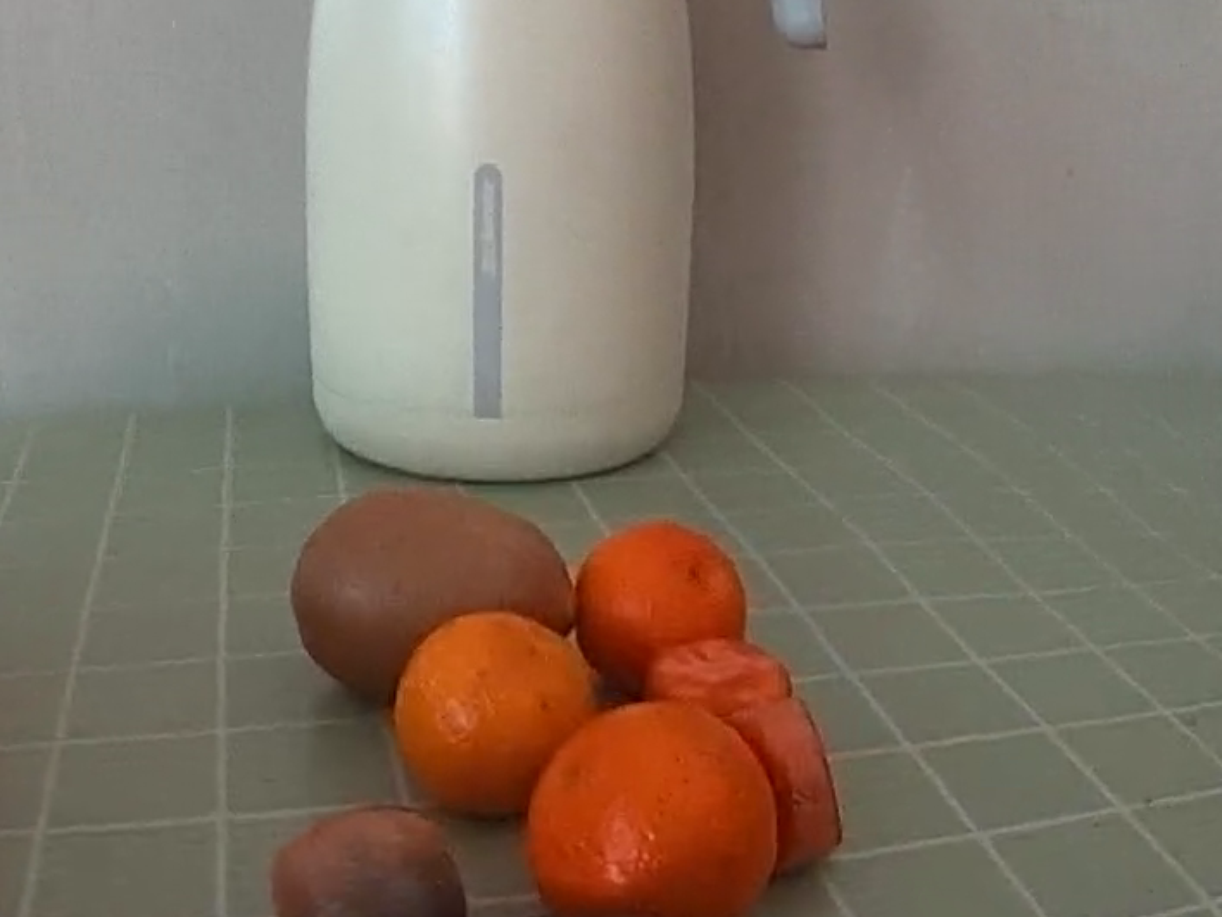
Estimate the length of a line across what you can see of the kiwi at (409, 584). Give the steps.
True span ~ 5.6 cm
Edge pixels: (298, 630), (541, 530)
Span in pixels = sqrt((541 - 298)**2 + (630 - 530)**2) = 263 px
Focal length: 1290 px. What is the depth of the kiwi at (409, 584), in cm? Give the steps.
Distance from the camera = focal length * true span / span in pixels = 1290 * 5.6 / 263 = 27.5 cm
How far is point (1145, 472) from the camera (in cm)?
42.7
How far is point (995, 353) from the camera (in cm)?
54.9
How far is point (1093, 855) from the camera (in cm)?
23.3
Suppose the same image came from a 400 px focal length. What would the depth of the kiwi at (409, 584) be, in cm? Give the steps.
Distance from the camera = focal length * true span / span in pixels = 400 * 5.6 / 263 = 8.5 cm
